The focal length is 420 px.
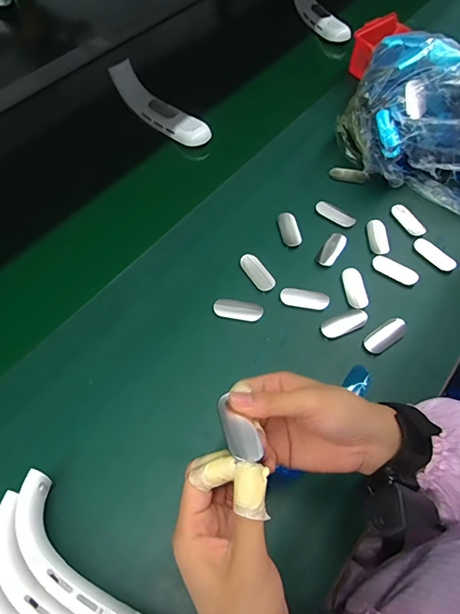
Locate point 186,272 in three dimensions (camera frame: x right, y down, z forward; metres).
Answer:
(-0.054, -0.043, 0.522)

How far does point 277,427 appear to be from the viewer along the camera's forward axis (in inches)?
13.01

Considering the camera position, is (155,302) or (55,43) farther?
(55,43)

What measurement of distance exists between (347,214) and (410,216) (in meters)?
0.09

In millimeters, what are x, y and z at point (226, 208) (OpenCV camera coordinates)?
(-5, -136, 573)

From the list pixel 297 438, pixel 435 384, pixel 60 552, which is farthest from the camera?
pixel 435 384

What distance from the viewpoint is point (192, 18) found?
1411 millimetres

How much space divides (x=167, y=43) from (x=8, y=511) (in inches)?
61.16

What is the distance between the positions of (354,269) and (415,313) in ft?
0.29

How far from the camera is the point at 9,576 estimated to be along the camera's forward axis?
327 millimetres

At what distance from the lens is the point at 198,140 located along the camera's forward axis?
0.65 meters

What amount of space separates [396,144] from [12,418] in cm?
56.8

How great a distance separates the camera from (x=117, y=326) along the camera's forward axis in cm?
49.4

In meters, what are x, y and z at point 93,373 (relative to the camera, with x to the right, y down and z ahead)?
(-0.153, 0.075, 0.466)

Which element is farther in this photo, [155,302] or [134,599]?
[155,302]

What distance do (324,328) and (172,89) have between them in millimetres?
1412

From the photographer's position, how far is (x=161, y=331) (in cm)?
49.0

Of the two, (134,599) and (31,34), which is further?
(31,34)

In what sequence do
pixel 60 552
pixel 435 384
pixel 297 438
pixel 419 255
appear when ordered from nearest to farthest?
pixel 297 438 < pixel 60 552 < pixel 435 384 < pixel 419 255

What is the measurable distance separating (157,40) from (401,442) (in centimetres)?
157.4

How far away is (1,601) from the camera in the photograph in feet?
1.05

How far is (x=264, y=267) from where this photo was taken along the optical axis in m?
0.53

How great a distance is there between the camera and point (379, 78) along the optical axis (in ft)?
1.94
